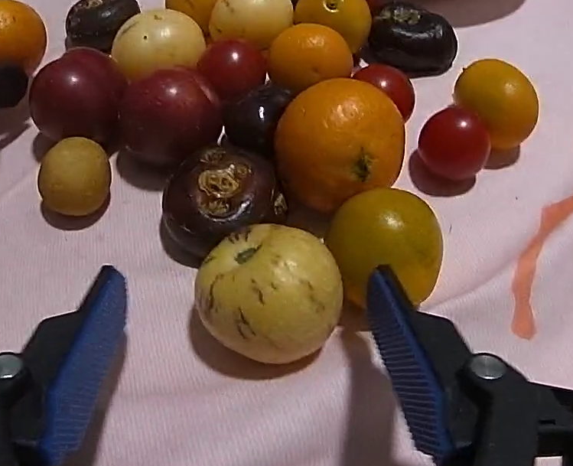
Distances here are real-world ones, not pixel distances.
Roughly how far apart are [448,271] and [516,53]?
0.15 m

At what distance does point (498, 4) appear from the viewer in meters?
0.26

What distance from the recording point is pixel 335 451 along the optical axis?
0.12m

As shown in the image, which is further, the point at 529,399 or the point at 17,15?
the point at 17,15

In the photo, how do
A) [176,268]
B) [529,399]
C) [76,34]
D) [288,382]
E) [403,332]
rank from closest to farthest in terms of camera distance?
[529,399] → [403,332] → [288,382] → [176,268] → [76,34]

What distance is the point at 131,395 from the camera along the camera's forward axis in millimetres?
129

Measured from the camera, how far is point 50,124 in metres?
0.16

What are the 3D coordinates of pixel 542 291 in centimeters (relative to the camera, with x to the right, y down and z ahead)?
(9.1, 2.4, 15.1)

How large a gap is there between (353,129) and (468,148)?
52 millimetres

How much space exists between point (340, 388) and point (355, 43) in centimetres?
14.9

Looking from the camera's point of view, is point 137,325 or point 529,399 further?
point 137,325

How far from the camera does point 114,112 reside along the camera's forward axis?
166 mm

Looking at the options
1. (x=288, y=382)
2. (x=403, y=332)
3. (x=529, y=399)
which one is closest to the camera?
(x=529, y=399)

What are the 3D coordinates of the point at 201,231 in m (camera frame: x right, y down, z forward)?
(-0.026, 0.000, 0.144)

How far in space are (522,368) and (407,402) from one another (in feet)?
0.23

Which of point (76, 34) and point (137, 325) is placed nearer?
point (137, 325)

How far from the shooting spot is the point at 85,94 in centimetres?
15.8

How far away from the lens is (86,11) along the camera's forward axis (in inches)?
8.01

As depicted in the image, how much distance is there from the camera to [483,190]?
0.18 metres

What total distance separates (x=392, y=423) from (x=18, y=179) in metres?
0.17

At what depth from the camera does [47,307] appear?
0.14 metres

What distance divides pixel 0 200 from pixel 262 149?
0.11m

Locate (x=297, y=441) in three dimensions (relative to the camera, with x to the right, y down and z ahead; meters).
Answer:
(0.004, 0.060, 0.125)
